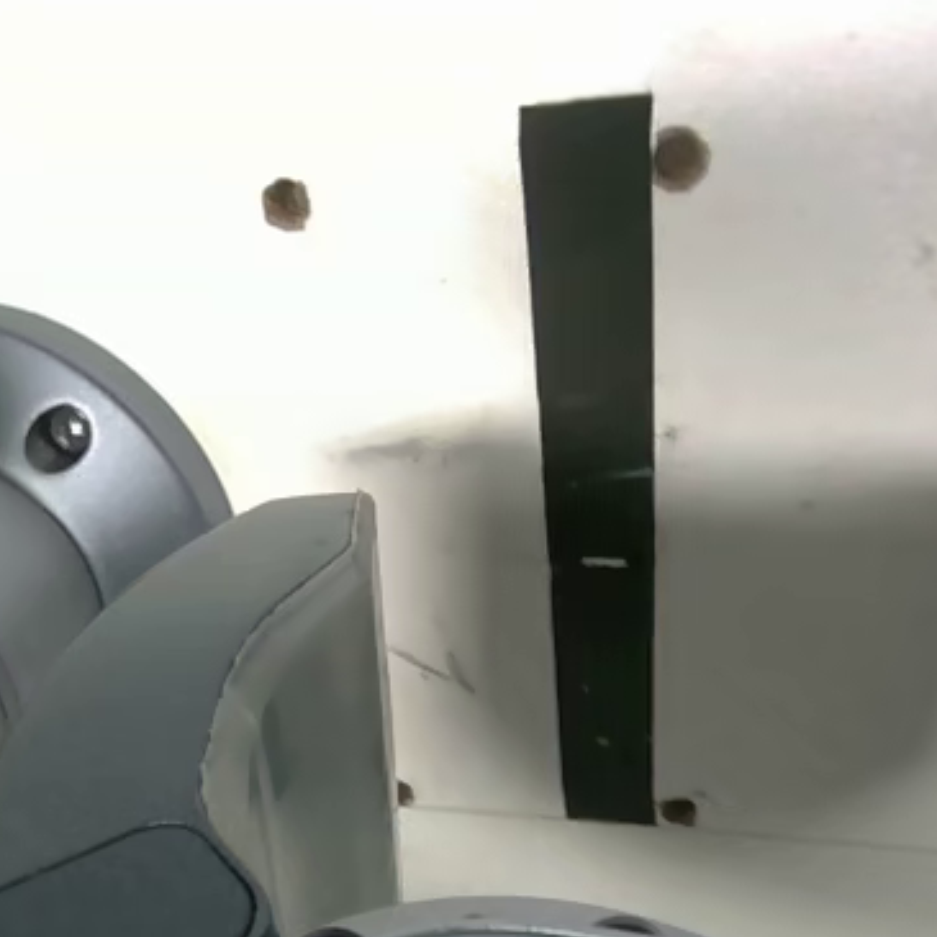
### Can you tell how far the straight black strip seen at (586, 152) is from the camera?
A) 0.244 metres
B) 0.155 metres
B)

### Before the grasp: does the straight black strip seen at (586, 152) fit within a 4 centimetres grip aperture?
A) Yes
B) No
A)

